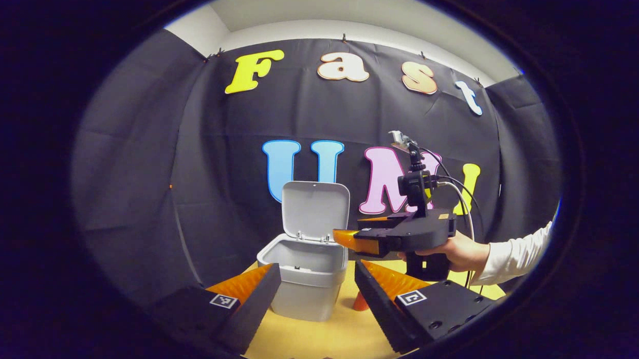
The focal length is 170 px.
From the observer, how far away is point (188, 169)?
0.61 m

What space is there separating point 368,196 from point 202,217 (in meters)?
0.81

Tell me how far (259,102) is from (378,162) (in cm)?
60.9

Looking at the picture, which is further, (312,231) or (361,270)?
(312,231)

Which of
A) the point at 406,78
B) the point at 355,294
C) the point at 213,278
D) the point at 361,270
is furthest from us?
the point at 213,278

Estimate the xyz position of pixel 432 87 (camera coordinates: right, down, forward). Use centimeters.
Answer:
(55.9, -52.1, 54.5)

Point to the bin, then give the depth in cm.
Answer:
(311, 280), 31.6 cm

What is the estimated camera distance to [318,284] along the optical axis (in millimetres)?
315

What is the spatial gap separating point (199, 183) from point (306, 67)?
81.4 centimetres

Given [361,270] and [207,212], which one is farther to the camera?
[207,212]

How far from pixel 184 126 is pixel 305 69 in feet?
2.17

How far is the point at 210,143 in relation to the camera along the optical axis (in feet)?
2.17

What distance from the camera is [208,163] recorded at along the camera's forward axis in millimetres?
678

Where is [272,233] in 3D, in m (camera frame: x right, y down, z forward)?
(-0.230, 0.301, 0.745)

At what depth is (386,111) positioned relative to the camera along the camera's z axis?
0.59 meters

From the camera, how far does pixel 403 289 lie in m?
0.07

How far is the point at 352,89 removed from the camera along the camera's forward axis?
0.59 m

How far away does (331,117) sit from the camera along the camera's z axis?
0.63 metres
